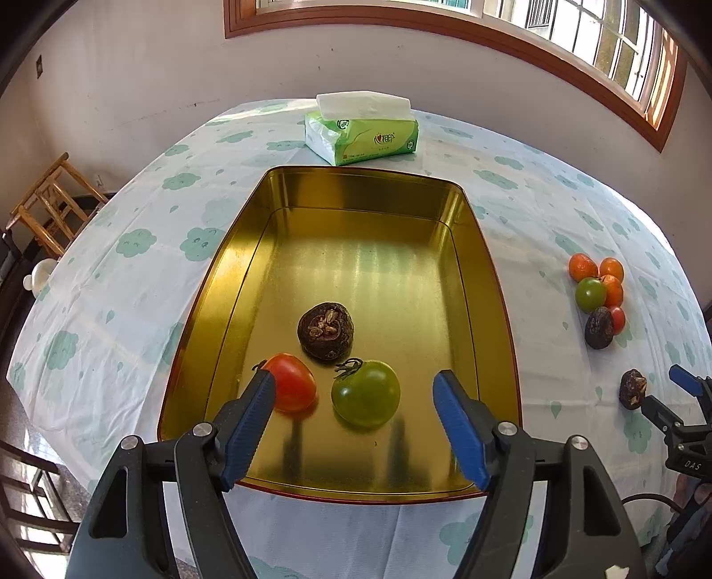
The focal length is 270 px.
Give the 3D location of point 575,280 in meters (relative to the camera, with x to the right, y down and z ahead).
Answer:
(0.246, -0.025, 0.233)

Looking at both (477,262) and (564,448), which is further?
(477,262)

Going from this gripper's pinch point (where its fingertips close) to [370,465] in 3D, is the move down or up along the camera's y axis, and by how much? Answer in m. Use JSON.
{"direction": "down", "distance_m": 0.059}

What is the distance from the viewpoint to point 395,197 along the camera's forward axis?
241 mm

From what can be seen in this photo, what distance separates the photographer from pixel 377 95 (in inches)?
11.08

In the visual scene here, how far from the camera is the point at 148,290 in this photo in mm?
197

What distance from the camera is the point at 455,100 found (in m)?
0.599

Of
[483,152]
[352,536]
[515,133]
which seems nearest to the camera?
[352,536]

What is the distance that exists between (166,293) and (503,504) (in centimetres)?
25.6

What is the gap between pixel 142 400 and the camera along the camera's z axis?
0.474 ft

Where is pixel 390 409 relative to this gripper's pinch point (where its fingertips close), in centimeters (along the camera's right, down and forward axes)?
(1.9, 2.1, 0.5)

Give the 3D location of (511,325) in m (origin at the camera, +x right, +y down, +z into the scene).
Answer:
(0.129, 0.018, 0.198)

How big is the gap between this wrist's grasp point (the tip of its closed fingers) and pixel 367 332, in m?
0.060

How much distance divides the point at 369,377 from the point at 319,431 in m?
0.049

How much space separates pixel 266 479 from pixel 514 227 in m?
0.334

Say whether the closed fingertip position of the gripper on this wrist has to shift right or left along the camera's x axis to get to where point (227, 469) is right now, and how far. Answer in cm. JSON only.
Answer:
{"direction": "left", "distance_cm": 3.5}

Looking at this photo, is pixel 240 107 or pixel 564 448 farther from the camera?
pixel 240 107

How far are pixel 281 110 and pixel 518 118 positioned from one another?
671mm

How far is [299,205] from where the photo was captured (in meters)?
0.252

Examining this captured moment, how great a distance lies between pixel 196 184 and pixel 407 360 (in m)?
0.335

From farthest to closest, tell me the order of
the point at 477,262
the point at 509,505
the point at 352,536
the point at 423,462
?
the point at 477,262, the point at 423,462, the point at 352,536, the point at 509,505

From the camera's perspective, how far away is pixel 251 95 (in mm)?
689

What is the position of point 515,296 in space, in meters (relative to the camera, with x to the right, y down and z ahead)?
(0.143, -0.006, 0.215)

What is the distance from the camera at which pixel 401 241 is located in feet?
0.790

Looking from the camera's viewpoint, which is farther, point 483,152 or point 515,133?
point 515,133

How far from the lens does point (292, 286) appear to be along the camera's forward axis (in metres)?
0.207

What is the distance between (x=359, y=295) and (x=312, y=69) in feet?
2.688
